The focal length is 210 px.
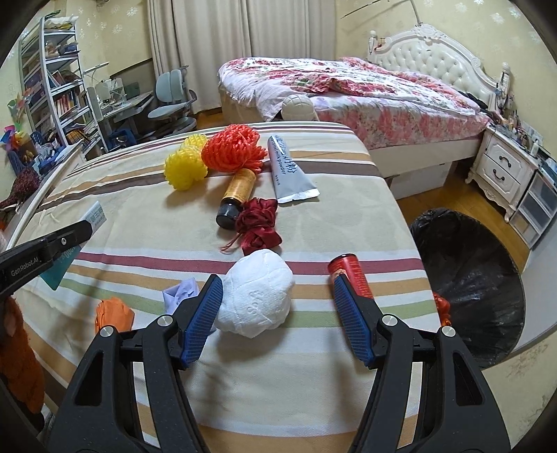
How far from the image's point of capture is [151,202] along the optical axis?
23.2 centimetres

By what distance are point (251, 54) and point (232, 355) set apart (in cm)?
300.4

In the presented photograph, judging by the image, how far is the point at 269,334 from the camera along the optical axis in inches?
5.04

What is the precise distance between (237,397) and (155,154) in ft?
1.294

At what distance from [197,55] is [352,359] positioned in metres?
2.966

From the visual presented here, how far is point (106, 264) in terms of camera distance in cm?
16.8

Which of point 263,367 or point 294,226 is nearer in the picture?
point 263,367

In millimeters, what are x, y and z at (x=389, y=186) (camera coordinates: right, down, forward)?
(591, -208, 1032)

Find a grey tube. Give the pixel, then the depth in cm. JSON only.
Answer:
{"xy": [289, 171], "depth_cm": 22.4}

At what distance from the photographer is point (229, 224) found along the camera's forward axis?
0.611ft

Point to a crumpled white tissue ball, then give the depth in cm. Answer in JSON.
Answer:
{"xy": [256, 294], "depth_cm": 11.1}

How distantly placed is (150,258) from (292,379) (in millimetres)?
158

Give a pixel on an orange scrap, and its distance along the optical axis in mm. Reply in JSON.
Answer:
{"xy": [113, 314], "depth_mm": 119}

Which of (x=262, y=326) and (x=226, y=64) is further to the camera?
(x=226, y=64)

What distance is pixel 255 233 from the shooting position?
0.163 metres

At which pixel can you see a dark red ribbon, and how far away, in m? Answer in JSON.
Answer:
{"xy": [258, 227], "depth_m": 0.169}

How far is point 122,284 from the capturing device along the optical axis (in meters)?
0.152

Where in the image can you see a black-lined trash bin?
(470,279)

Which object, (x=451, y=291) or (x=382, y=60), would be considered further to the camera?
(x=382, y=60)

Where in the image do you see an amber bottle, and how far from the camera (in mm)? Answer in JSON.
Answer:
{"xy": [237, 195], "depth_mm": 195}

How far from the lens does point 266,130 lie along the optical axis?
354 millimetres

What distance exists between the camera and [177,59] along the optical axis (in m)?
1.799

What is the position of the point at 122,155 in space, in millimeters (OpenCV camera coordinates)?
(-352, -155, 369)
